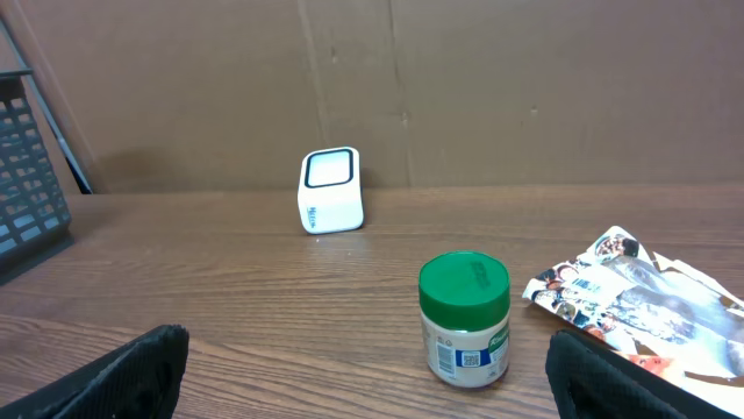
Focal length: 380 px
> Estimate the sideways and vertical offset of the white barcode label at pixel column 445, row 353 from the gripper's line of sight.
A. 0.055 m left, 0.137 m up B. 0.055 m right, 0.137 m down C. 0.055 m left, 0.137 m down D. 0.055 m right, 0.137 m up
B. 0.055 m right, 0.137 m down
> What is the remaining forward travel for the fingers to reach the white barcode label at pixel column 445, row 353?
A. 0.048 m B. 0.080 m C. 0.133 m
C. 0.133 m
> What's the forward offset of the jar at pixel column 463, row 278 from the fingertips along the tool axis?
A. 0.322 m B. 0.156 m C. 0.076 m D. 0.663 m
B. 0.156 m
> In this wrist-cam shot, is the jar on the left or the right side of the fingers?
A. left B. right
B. right
